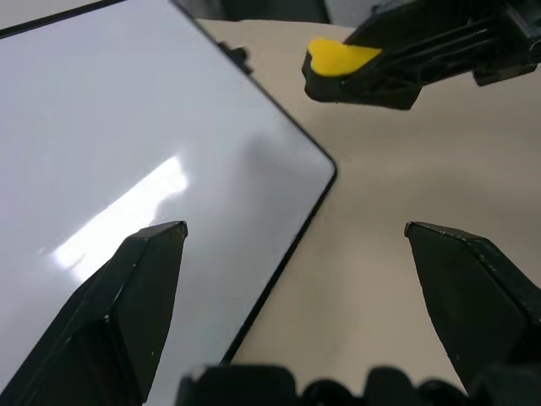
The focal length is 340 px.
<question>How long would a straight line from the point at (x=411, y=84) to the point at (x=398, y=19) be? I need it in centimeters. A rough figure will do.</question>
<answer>4</answer>
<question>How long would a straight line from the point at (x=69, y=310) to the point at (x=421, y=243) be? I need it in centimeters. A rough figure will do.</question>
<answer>9</answer>
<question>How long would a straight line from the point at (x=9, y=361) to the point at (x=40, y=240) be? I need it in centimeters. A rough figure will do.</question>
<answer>5</answer>
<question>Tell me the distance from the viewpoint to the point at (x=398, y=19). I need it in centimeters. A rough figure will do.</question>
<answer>17</answer>
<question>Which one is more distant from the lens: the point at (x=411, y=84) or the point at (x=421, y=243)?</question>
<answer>point at (x=411, y=84)</answer>
